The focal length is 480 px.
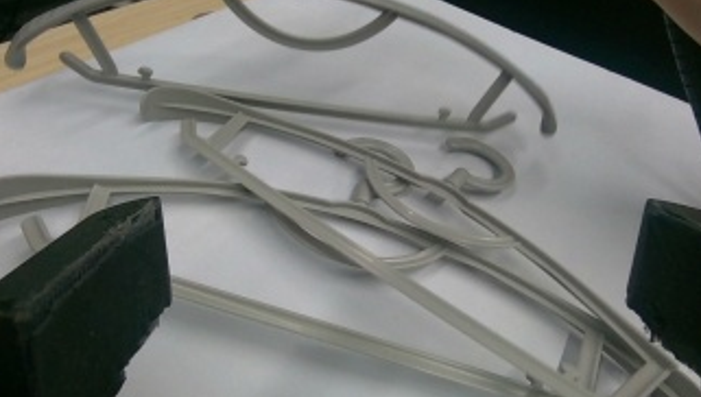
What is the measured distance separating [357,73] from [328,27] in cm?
9.2

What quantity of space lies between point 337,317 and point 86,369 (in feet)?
0.711

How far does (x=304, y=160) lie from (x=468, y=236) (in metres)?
0.134

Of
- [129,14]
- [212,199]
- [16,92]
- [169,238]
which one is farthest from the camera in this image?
[129,14]

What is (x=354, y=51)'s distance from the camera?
0.492 m

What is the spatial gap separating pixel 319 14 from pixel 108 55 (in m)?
0.242

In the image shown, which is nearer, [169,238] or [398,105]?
[169,238]

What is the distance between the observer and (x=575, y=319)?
0.290 metres

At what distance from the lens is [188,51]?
1.437 feet

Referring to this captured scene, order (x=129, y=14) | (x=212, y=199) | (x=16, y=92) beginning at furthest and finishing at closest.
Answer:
(x=129, y=14), (x=16, y=92), (x=212, y=199)

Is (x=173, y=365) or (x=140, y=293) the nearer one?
(x=140, y=293)

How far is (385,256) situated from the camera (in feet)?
1.018

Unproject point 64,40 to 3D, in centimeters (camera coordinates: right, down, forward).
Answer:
(-27.5, -15.2, 45.1)

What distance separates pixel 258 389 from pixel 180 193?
13.7cm

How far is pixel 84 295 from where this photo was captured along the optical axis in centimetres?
6.2

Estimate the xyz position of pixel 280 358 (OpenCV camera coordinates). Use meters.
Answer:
(-0.037, 0.084, 0.251)

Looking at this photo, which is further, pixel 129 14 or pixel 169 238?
pixel 129 14

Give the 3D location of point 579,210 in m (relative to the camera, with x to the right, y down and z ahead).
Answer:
(0.184, 0.009, 0.377)

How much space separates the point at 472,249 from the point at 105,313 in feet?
0.934

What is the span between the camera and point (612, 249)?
352 mm

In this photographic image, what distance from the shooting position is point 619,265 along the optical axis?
1.126ft

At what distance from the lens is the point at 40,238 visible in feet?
0.846

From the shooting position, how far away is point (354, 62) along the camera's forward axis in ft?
1.568
